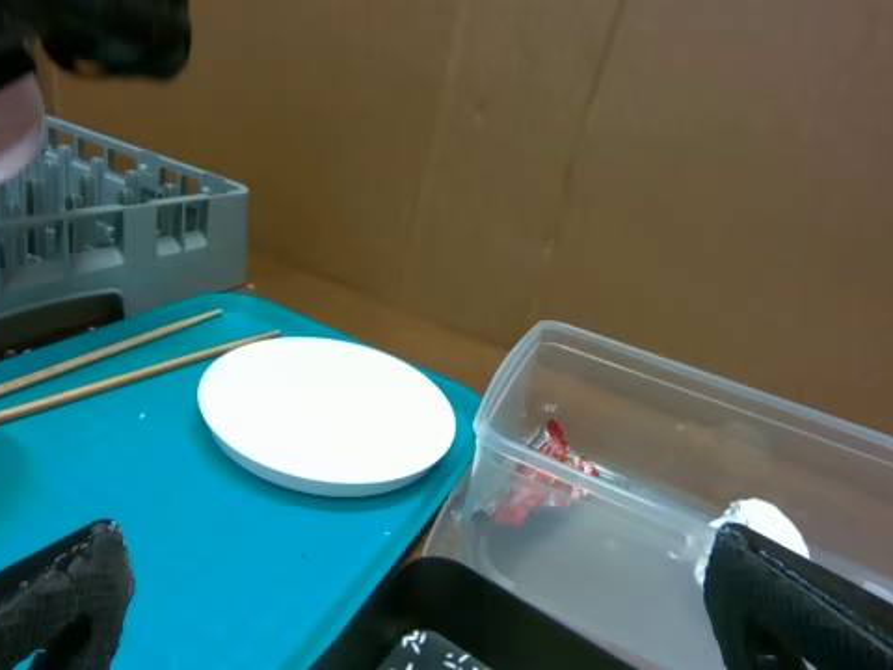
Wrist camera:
By how much should the gripper move forward to bring its tips level with the white plate at pixel (328, 415) (centimeters)? Just the number.

31.1

Checking alignment with the white plate at pixel (328, 415): does the arm go left or right?

left

